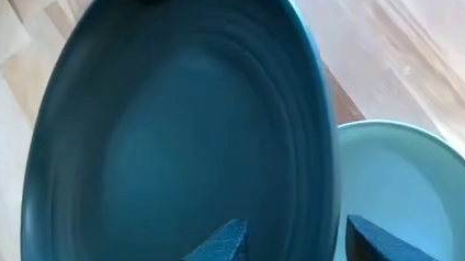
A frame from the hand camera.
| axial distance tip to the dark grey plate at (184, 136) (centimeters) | 6.3 |
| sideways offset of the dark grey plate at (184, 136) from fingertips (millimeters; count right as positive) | -48 |
